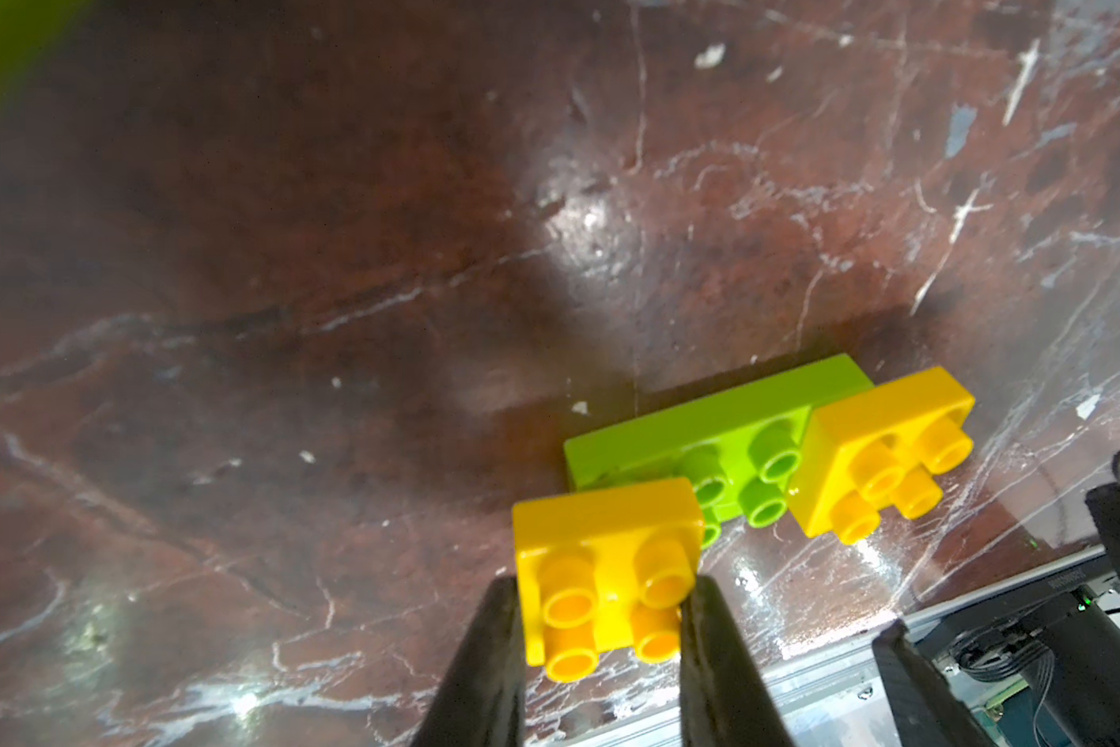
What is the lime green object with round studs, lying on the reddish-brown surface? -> A toy building brick
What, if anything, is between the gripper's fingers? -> A yellow toy building brick is between the gripper's fingers.
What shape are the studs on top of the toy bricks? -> The studs are round, hollow cylinders.
How wide is the yellow brick at <608, 563>, so I know how far to open the claw? A rough figure will do. Spell it out. -> three centimetres
